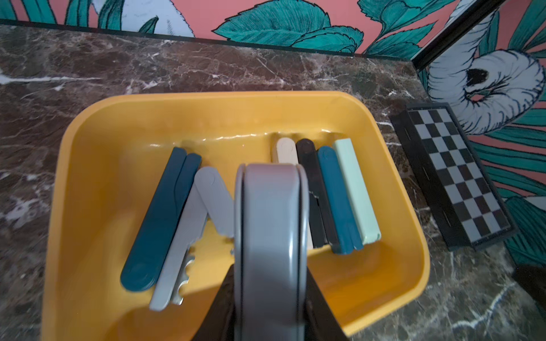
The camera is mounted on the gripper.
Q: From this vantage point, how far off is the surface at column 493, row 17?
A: 40.6 centimetres
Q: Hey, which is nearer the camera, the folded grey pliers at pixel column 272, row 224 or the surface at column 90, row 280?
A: The folded grey pliers at pixel column 272, row 224
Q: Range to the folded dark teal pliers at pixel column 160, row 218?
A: 20.0 centimetres
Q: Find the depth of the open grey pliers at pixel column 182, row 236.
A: 20.3 centimetres
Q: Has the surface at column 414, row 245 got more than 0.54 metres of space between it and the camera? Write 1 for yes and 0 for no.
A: 0
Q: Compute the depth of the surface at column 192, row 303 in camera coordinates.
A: 20.3 centimetres
